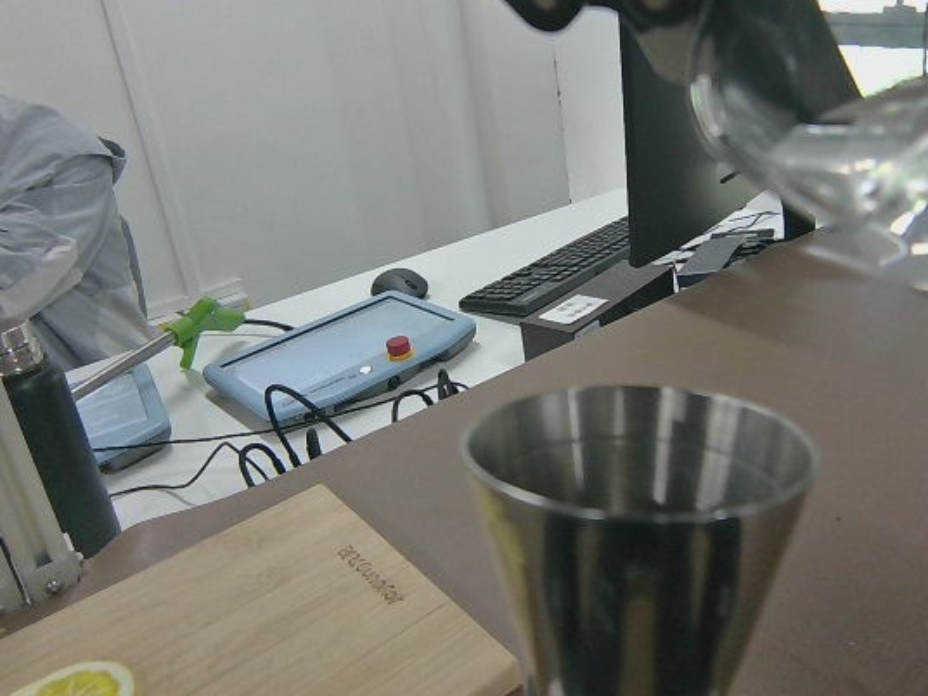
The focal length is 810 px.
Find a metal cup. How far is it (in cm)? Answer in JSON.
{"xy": [667, 527], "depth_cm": 8.9}
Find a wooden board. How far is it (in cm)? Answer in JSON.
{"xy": [295, 601], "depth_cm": 47.5}
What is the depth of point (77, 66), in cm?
215.0
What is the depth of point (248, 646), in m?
0.445
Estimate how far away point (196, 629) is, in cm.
46.3
